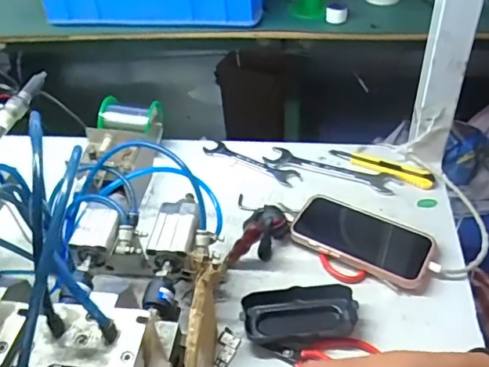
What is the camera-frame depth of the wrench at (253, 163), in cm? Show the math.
Edge pixels: (214, 147), (301, 180)
Actual span parallel to the image plane: about 13.0 cm
Span in pixels = sqrt((301 - 214)^2 + (180 - 147)^2) = 93 px
Focal length: about 480 px
Distance from the camera = focal length * actual span / span in pixels = 480 * 13.0 / 93 = 67.1 cm
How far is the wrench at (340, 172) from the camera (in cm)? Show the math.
Edge pixels: (262, 159), (393, 191)
Actual span parallel to the image plane: about 18.1 cm
Span in pixels = sqrt((393 - 262)^2 + (191 - 159)^2) = 135 px
Distance from the camera = focal length * actual span / span in pixels = 480 * 18.1 / 135 = 64.4 cm
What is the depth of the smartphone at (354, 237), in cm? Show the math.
Edge pixels: (296, 215), (427, 269)
Actual span parallel to the image plane: about 16.0 cm
Span in pixels = sqrt((427 - 296)^2 + (269 - 215)^2) = 142 px
Distance from the camera = focal length * actual span / span in pixels = 480 * 16.0 / 142 = 54.1 cm
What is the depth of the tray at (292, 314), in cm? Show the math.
Edge pixels: (242, 318), (357, 311)
Actual span parallel to the image plane: about 11.4 cm
Span in pixels = sqrt((357 - 242)^2 + (318 - 311)^2) = 115 px
Distance from the camera = focal length * actual span / span in pixels = 480 * 11.4 / 115 = 47.6 cm
